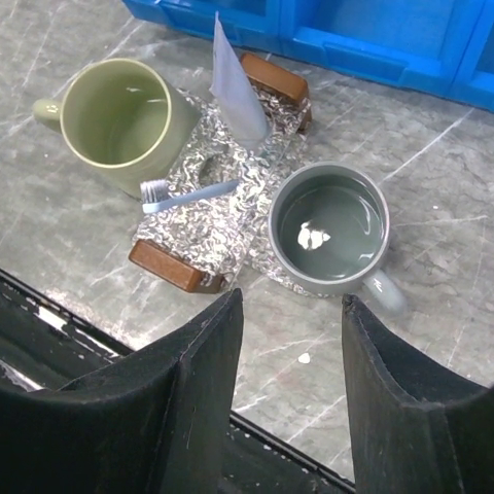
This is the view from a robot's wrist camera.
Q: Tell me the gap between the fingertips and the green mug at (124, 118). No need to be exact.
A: The separation between the fingertips and the green mug at (124, 118) measures 34 cm.
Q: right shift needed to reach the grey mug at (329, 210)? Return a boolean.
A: True
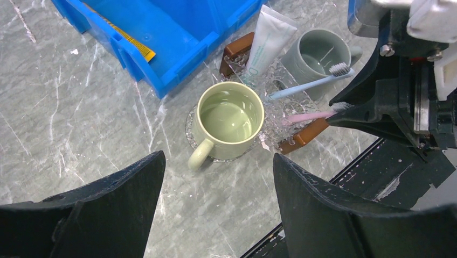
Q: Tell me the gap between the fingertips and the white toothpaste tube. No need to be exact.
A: The separation between the fingertips and the white toothpaste tube measures 20 cm.
